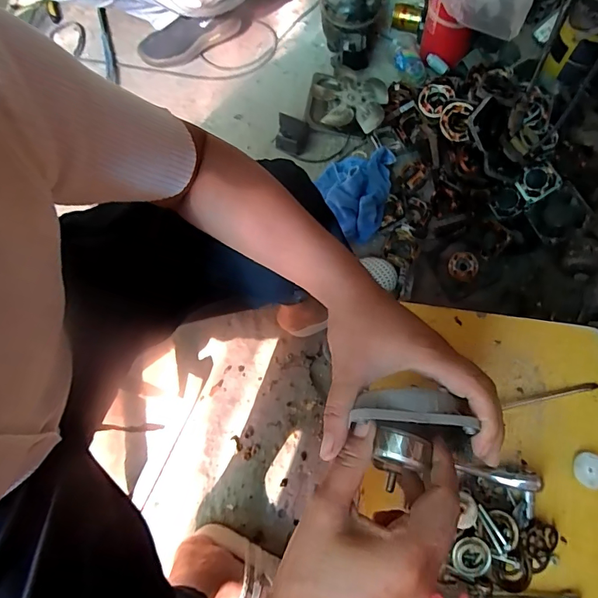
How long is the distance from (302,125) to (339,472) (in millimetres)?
884

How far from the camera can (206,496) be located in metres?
0.85

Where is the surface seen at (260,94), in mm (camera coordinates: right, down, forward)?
(-95, -514, 1062)

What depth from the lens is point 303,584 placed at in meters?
0.26

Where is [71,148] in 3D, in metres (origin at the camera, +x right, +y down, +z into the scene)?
(-0.126, -0.086, 0.253)

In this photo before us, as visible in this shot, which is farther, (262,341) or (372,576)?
(262,341)

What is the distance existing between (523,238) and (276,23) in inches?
34.92

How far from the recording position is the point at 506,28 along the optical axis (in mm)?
558

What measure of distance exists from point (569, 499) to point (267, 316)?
2.135ft

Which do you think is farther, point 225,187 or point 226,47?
point 226,47

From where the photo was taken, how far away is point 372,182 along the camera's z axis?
0.92m

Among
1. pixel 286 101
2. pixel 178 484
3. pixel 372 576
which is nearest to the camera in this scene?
pixel 372 576

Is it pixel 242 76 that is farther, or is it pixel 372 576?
pixel 242 76

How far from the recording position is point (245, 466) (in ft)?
2.73

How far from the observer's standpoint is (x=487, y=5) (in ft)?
1.85

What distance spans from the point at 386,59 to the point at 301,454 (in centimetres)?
97.2

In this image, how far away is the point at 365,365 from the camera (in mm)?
298

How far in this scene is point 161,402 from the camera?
0.83 metres

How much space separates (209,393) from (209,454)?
108 millimetres

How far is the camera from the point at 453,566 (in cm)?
38.3

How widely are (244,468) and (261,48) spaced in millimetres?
1020

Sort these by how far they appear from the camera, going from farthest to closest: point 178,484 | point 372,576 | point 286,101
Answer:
point 286,101 > point 178,484 > point 372,576

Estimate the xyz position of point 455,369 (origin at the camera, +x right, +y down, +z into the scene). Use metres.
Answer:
(0.103, 0.046, 0.277)
